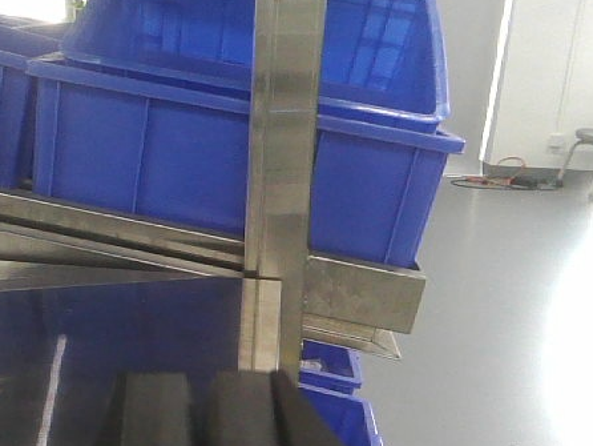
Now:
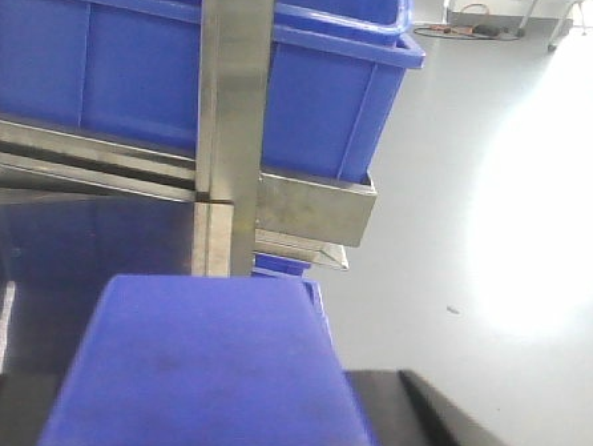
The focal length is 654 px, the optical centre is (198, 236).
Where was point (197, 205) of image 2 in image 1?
[245, 281]
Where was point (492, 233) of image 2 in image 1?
[552, 371]
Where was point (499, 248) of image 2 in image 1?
[560, 386]
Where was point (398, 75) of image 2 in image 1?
[440, 160]
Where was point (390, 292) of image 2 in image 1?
[446, 428]
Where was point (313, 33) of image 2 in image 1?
[356, 122]
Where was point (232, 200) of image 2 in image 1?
[280, 277]
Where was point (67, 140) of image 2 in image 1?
[121, 224]
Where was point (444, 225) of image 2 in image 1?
[499, 362]
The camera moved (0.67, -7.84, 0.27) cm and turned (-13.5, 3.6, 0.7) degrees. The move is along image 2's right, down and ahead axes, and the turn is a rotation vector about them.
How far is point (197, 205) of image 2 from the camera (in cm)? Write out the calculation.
Match in image 1: (245, 281)
Lens distortion: small
Corrected for the turn = (245, 281) rotated by (13.5, -3.6, -0.7) degrees = (204, 126)
Disparity in y = 126 - 205 = -79 px
Pixels from centre = 126 - 236 = -110 px
Depth = (focal length × move down - pixels from centre × move ahead) / disparity = (654 × (-7.84) - (-110) × 0.27) / (-79) = (-5127.36 - (-29.7)) / (-79) = -5097.66 / (-79) = 64.5 cm
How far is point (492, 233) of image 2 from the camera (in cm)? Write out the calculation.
Match in image 1: (552, 371)
Lens distortion: small
Corrected for the turn = (552, 371) rotated by (13.5, -3.6, -0.7) degrees = (495, 209)
Disparity in y = 209 - 233 = -24 px
Pixels from centre = 209 - 236 = -27 px
Depth = (focal length × move down - pixels from centre × move ahead) / disparity = (654 × (-7.84) - (-27) × 0.27) / (-24) = (-5127.36 - (-7.29)) / (-24) = -5120.07 / (-24) = 213.3 cm
